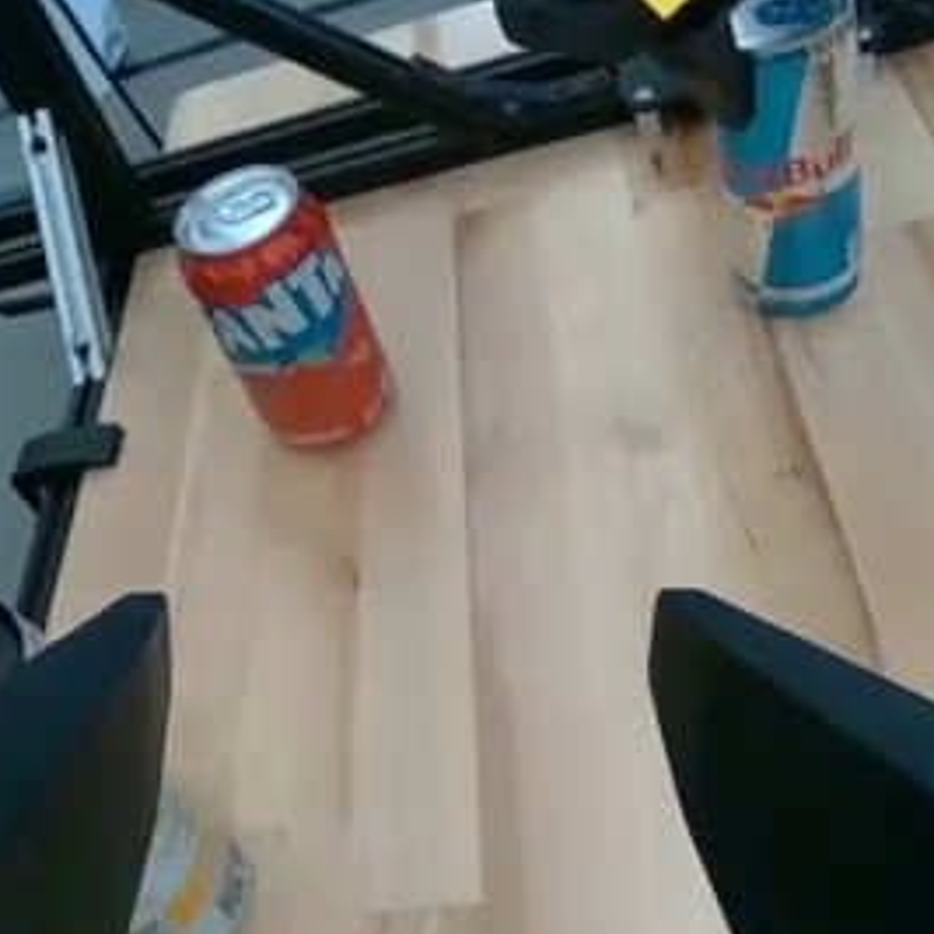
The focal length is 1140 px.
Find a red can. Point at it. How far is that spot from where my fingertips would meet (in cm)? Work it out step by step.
Where the fingertips would meet: pixel (430, 630), depth ~ 10.9 cm
Red can: pixel (260, 253), depth ~ 44.9 cm
Forward = object depth - fingertip depth = 44.9 - 10.9 = 34.0 cm
Right of the fingertips ~ -3.4 cm
Down from the fingertips ~ -9.1 cm
Total distance = sqrt(forward**2 + right**2 + down**2) = sqrt(34.0**2 + (-3.4)**2 + (-9.1)**2) = 35.4 cm
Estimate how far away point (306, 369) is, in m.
0.49
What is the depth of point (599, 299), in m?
0.54
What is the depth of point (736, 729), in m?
0.09
